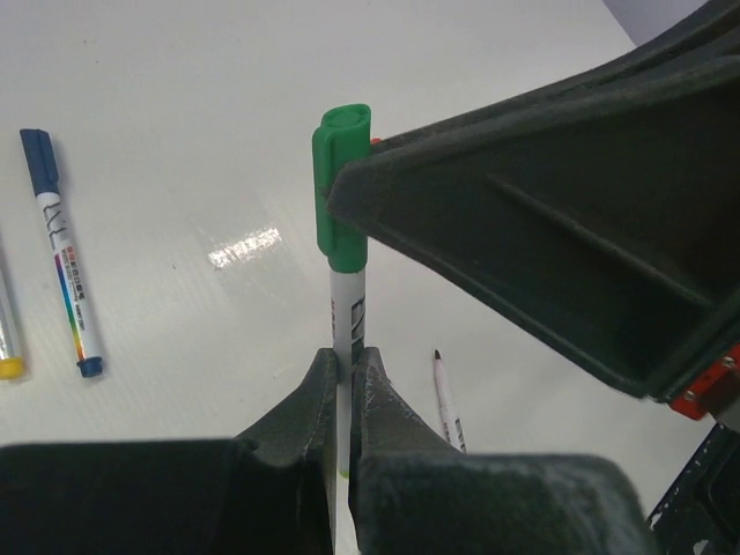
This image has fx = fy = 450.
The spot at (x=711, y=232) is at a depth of 87 mm.
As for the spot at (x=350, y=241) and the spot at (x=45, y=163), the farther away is the spot at (x=45, y=163).
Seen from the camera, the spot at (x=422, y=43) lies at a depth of 397 mm.
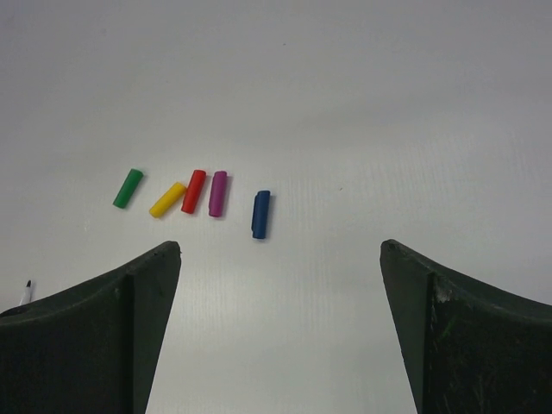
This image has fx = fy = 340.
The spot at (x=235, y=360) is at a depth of 274 mm.
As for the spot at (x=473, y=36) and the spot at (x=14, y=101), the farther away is the spot at (x=14, y=101).
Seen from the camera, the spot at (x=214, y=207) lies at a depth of 304 mm.
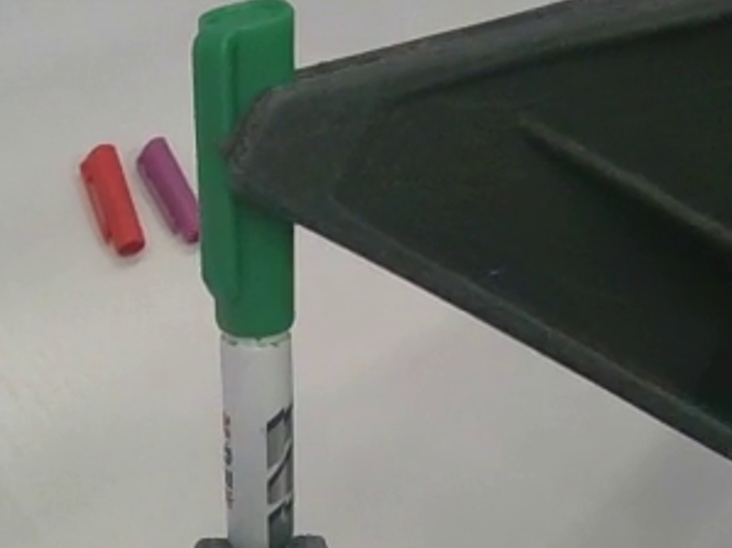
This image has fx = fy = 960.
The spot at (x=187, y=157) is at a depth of 379 mm.
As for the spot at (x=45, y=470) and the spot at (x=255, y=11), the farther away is the spot at (x=45, y=470).
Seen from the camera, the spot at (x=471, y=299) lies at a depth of 124 mm.
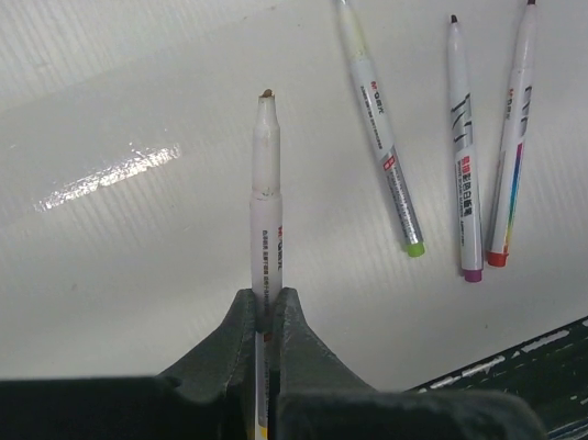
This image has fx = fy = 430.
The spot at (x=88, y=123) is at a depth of 197 mm.
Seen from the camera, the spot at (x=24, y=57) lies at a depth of 190 mm.
